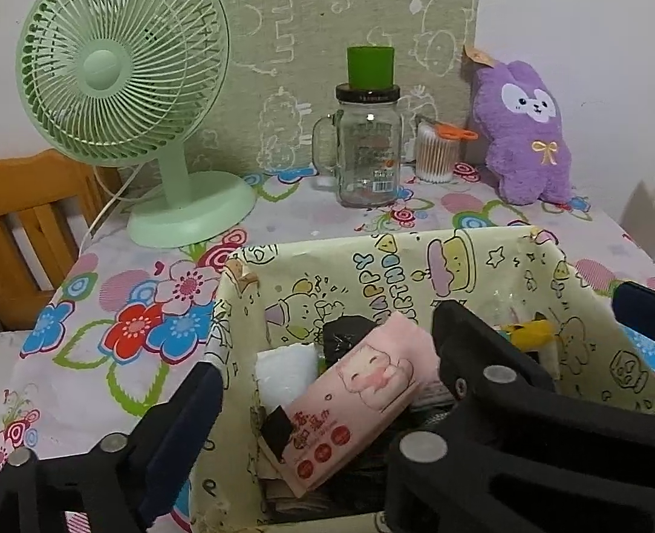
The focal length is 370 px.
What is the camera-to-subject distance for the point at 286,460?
0.483 ft

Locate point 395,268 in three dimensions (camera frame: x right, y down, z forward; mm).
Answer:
(39, 1, 213)

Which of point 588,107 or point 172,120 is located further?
point 588,107

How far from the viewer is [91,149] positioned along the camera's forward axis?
0.943ft

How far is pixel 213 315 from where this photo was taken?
0.530ft

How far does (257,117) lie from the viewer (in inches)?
19.50

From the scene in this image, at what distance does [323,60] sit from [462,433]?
1.642 feet

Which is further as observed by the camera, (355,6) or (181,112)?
(355,6)

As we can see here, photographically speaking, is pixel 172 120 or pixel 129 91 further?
pixel 172 120

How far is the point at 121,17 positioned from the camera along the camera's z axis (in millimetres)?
215

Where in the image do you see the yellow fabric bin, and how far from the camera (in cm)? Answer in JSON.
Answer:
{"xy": [475, 260], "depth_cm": 21.4}

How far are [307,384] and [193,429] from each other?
99 mm

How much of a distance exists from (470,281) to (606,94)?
58.0 centimetres

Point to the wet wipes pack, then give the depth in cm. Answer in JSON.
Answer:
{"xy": [357, 406], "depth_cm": 14.9}

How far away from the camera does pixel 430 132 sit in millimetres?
452

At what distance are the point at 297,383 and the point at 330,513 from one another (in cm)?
7.0

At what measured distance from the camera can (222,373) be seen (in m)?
0.14

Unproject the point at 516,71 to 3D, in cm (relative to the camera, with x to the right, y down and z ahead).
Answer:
(27.0, -28.4, 43.5)

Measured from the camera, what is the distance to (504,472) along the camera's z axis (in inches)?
2.07
